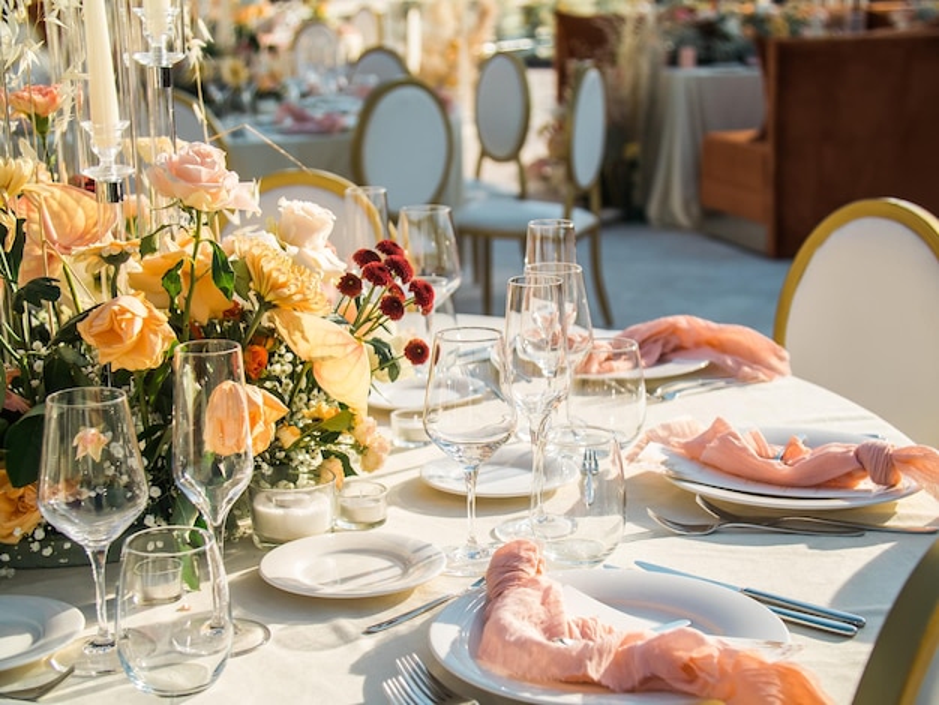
(1) What width must the gripper clear to close on the water glass at (173, 611), in cm? A rough figure will do.
Solution: 8
(2) Let's figure out how wide the wine glass at (215, 444) is. I need it in cm. A rough figure will do.
Solution: 6
(3) Real size comparison: the water glass at (173, 611) versus the cutlery at (803, 519). Which is bigger?
Solution: cutlery
(4) What is the longest dimension of the wine glass at (215, 444), in cm? A rough figure will do.
Solution: 24
